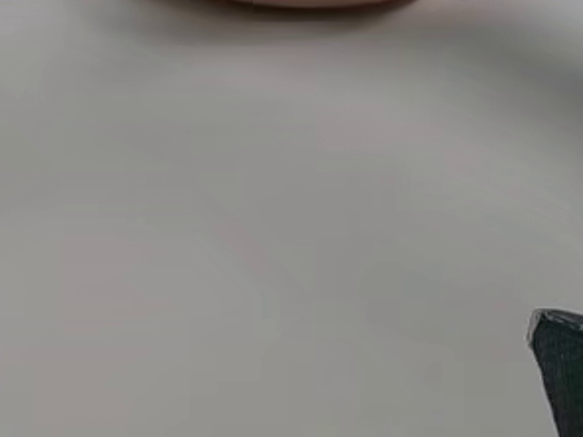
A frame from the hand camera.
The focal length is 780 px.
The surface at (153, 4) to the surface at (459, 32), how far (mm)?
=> 142mm
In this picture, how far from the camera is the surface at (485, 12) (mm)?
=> 385mm
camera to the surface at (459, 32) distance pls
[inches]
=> 14.3in
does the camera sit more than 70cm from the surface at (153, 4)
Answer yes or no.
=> no
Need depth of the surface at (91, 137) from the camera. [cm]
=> 27.5cm
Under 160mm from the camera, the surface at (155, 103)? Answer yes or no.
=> no
